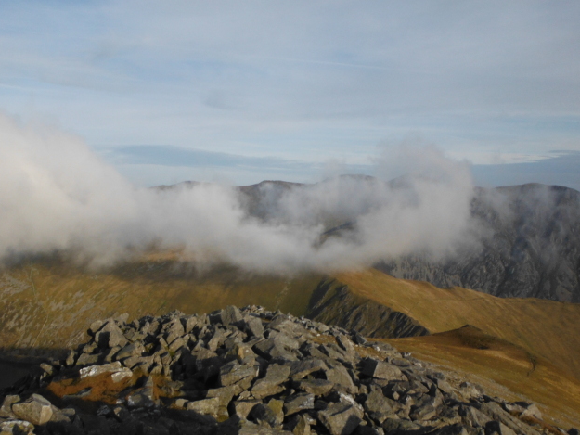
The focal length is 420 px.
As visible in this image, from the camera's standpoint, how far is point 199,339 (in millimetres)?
31426

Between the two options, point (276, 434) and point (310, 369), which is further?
point (310, 369)

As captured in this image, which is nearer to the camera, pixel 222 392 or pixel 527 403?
pixel 222 392

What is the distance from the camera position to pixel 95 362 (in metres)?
29.3

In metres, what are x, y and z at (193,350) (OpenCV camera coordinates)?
(-6.85, 9.51, 29.19)

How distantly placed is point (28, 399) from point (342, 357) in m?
21.8

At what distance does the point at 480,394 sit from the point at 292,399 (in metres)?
20.7

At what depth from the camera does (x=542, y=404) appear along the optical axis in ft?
163

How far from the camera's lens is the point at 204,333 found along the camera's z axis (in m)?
33.6

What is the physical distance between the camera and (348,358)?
33.7 meters

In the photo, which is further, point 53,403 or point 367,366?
point 367,366

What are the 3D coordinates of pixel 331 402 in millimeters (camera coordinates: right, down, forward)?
(2275, 10352, 23460)

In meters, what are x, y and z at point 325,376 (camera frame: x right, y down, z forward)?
(2.16, 10.04, 26.41)

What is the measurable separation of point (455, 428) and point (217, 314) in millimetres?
23950

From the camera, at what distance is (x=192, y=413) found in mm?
22092

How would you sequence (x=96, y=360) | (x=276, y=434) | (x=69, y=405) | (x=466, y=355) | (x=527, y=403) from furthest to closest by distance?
(x=466, y=355) → (x=527, y=403) → (x=96, y=360) → (x=69, y=405) → (x=276, y=434)

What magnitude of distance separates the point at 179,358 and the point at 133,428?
10.3 metres

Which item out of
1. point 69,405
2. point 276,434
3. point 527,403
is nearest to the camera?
point 276,434

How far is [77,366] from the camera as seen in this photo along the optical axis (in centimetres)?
2956

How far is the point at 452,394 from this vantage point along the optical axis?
31281mm

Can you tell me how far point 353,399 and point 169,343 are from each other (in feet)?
48.1

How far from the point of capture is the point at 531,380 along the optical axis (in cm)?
6179

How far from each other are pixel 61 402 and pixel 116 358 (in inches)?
211
